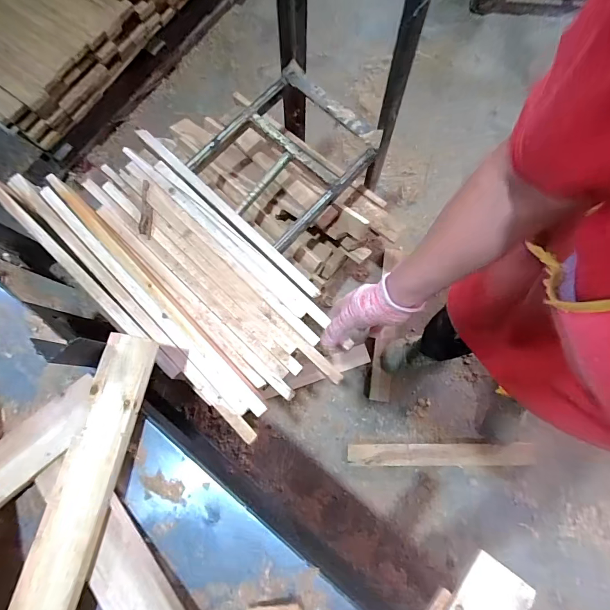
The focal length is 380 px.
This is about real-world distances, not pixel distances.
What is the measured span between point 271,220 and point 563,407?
2.312 ft

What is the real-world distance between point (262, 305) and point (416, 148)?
1058 mm

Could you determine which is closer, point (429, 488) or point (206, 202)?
point (206, 202)

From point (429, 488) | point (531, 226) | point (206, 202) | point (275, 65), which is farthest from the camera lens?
point (275, 65)

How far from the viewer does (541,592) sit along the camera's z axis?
1.086 m

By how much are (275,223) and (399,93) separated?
1.316ft

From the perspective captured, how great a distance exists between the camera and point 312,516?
1.103 m

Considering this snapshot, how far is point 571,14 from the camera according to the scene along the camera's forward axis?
60.79 inches

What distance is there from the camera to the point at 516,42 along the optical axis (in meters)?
1.557

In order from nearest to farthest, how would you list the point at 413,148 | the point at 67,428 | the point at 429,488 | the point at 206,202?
the point at 67,428 < the point at 206,202 < the point at 429,488 < the point at 413,148

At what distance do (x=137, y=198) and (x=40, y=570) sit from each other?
0.569 m

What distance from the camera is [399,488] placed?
113.6 cm

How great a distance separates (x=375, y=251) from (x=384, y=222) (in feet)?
1.273

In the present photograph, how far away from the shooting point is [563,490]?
1125 mm

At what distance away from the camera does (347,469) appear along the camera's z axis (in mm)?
1143

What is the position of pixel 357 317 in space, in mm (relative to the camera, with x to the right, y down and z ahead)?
(74, 18, 530)

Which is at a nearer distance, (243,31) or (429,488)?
(429,488)

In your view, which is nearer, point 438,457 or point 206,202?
point 206,202

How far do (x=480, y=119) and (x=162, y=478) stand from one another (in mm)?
1579

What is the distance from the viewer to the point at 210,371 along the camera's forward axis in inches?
22.46

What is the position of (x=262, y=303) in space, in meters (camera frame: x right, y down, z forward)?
(-0.074, -0.003, 0.655)

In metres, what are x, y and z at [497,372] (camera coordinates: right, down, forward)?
(0.385, 0.135, 0.752)

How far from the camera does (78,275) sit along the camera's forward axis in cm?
60.1
